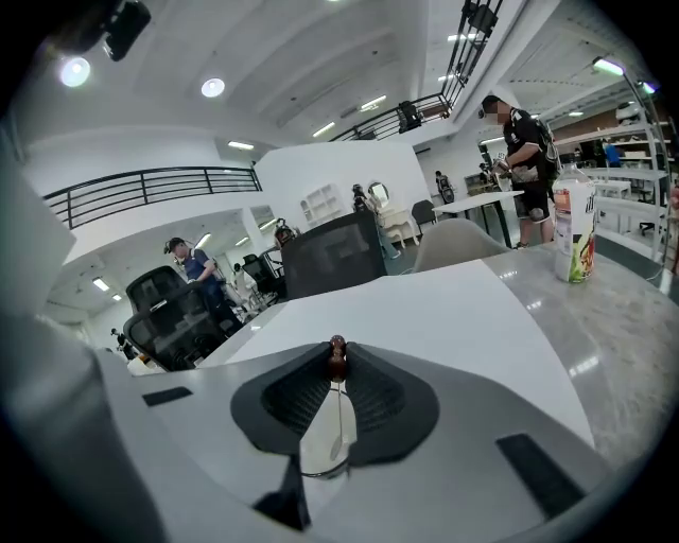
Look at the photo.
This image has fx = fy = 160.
Q1. Which is further off, pixel (206, 224) or pixel (223, 226)?
A) pixel (223, 226) B) pixel (206, 224)
A1. A)

Q2. What's the z-distance of pixel (255, 186) from the camera?
A) 3.76 m B) 2.57 m C) 5.51 m D) 8.08 m
A2. A)

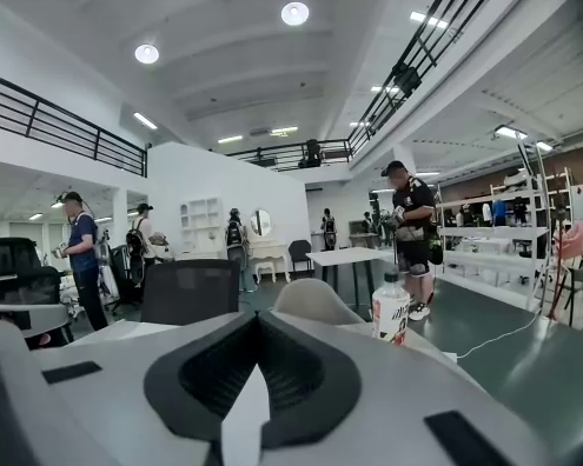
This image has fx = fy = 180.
Q3. Which is further off, pixel (278, 158) or pixel (114, 213)?
A) pixel (278, 158) B) pixel (114, 213)
A3. A)

Q4. What's the z-distance of pixel (140, 117) from the camera?
A) 9.38 m B) 3.14 m C) 16.21 m D) 5.42 m
A4. B)

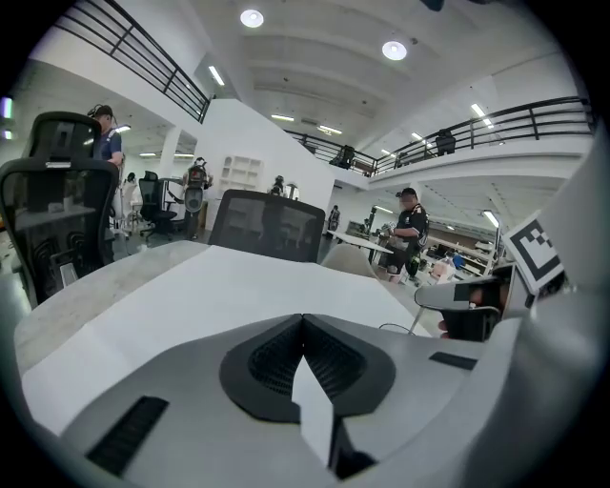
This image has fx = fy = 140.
Q5. Which is further off, pixel (423, 326) or pixel (250, 128)?
A) pixel (250, 128) B) pixel (423, 326)
A5. A)

Q6. What's the z-distance of pixel (419, 148) from the camera?
A) 1.27 m B) 2.56 m
A6. B)

